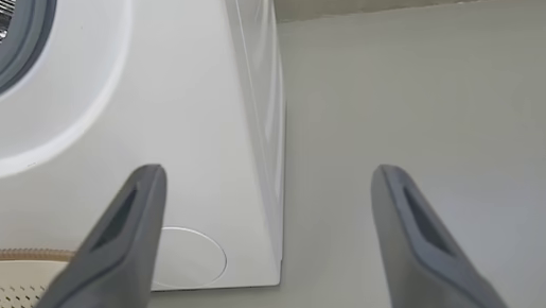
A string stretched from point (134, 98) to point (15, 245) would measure 257 mm.
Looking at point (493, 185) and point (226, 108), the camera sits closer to point (226, 108).
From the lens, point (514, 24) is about 985 mm away.
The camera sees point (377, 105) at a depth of 858 mm.
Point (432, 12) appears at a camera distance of 1069 mm.
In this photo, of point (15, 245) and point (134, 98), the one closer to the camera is point (134, 98).
